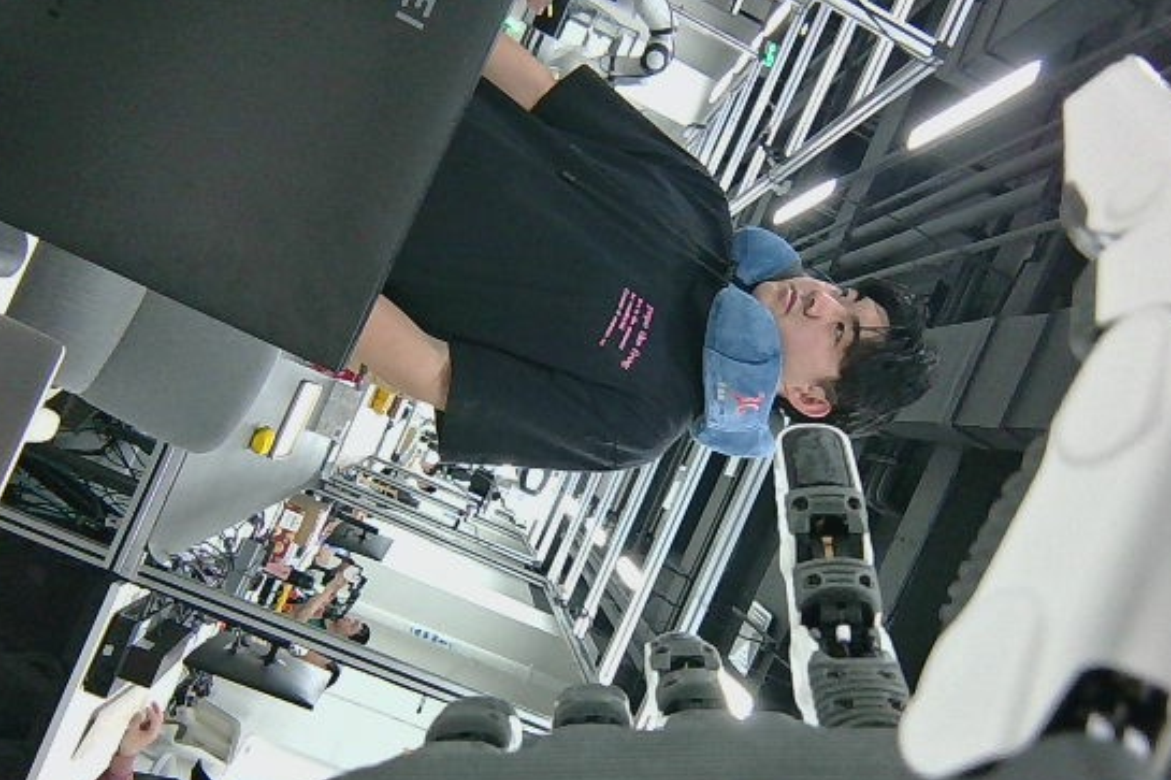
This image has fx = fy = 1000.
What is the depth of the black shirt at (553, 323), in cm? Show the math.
Real size ≈ 49.6 cm
Edges: (543, 465), (571, 77)
Size in pixels = √((571 − 543)² + (465 − 77)²) = 389 px
Distance = focal length × real size / size in pixels = 1000 × 49.6 / 389 = 127.5 cm
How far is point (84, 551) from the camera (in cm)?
204.1
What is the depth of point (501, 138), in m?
1.206
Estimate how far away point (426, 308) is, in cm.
119.8
